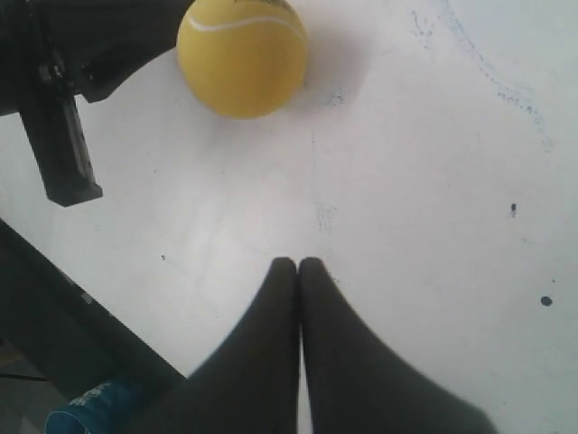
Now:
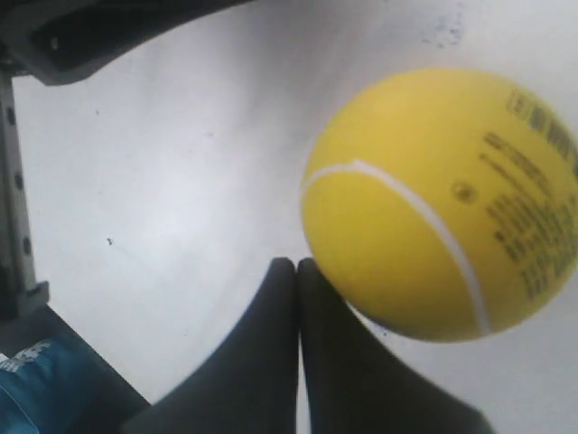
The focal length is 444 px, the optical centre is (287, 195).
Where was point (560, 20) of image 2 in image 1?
[397, 102]
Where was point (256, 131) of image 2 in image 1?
[255, 180]
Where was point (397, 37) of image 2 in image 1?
[323, 119]
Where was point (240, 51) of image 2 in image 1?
[243, 135]
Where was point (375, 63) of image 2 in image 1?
[314, 133]
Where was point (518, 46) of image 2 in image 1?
[381, 117]
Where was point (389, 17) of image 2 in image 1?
[318, 109]
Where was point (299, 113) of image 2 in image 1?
[278, 166]
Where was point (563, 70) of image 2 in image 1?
[403, 126]
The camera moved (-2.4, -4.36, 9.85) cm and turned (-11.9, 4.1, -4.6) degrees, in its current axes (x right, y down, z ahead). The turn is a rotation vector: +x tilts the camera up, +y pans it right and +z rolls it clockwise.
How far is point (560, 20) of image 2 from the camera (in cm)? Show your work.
In image 1: (397, 102)
Lens distortion: small
Corrected for the turn = (397, 102) rotated by (11.9, -4.1, 4.6) degrees = (381, 11)
Disparity in x = 381 - 560 = -179 px
Pixels from centre = 381 - 287 = 94 px
Depth = (focal length * move right - pixels from centre * move ahead) / disparity = (444 * (-2.4) - 94 * 9.85) / (-179) = (-1065.6 - 925.9) / (-179) = -1991.5 / (-179) = 11.1 cm
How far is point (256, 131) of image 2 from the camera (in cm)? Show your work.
In image 1: (255, 180)
Lens distortion: small
Corrected for the turn = (255, 180) rotated by (11.9, -4.1, 4.6) degrees = (226, 81)
Disparity in y = 81 - 131 = -50 px
Pixels from centre = 81 - 195 = -114 px
Depth = (focal length * move down - pixels from centre * move ahead) / disparity = (444 * (-4.36) - (-114) * 9.85) / (-50) = (-1935.84 - (-1122.9)) / (-50) = -812.94 / (-50) = 16.3 cm
